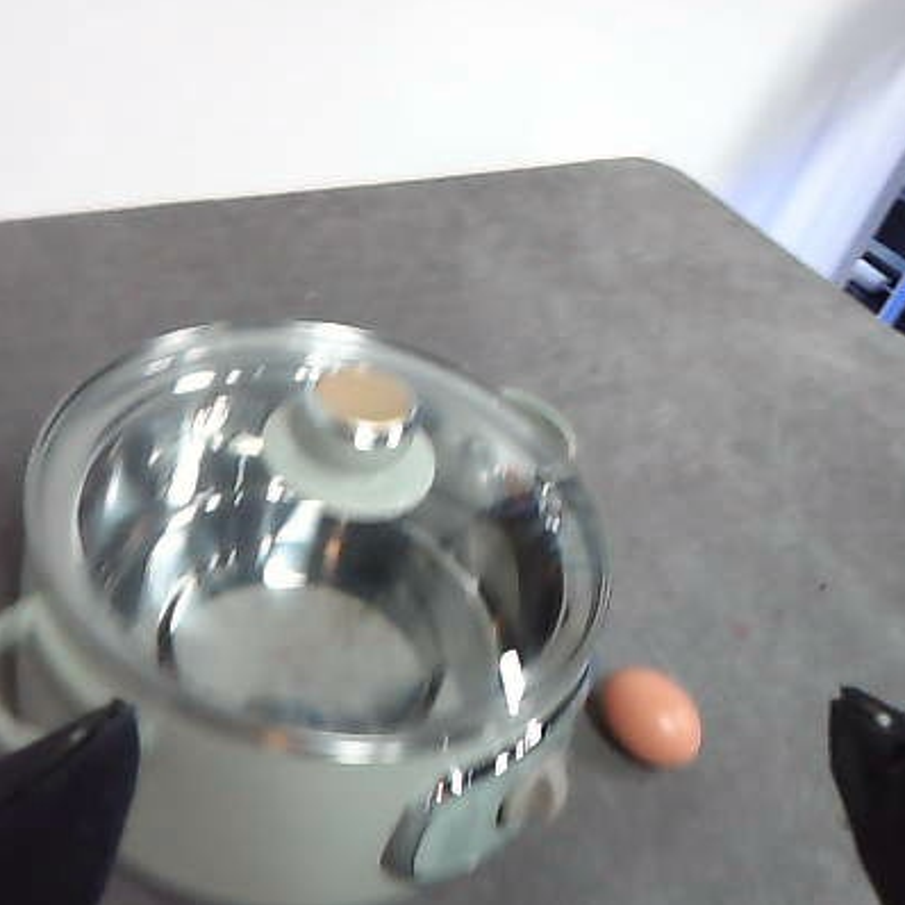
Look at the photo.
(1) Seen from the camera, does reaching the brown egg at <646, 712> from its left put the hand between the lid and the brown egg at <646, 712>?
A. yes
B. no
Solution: A
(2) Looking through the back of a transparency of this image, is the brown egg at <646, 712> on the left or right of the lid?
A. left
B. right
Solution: A
